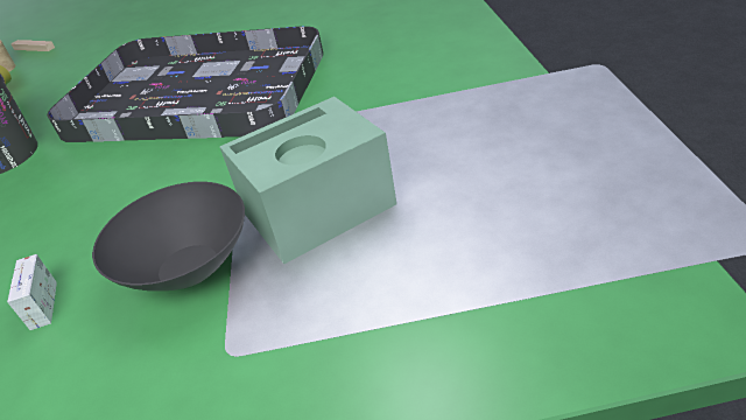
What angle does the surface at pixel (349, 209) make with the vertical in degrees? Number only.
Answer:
0
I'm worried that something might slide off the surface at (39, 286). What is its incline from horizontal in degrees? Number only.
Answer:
90
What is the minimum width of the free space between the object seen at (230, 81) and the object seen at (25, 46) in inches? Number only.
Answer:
8
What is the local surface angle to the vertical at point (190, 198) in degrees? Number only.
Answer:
35
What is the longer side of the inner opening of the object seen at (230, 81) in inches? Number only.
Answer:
12
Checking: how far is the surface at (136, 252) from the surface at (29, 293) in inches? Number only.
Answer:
3
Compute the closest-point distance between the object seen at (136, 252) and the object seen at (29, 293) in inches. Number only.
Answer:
2
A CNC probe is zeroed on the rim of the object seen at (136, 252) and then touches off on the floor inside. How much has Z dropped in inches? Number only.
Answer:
2
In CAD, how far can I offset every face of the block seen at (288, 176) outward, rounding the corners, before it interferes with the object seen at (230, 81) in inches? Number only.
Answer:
5
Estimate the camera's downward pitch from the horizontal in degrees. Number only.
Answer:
39
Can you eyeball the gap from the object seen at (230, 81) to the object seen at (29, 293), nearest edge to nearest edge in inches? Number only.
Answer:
9
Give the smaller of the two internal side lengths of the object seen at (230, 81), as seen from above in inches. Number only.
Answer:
9
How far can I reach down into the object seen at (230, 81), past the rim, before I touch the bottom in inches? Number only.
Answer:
1
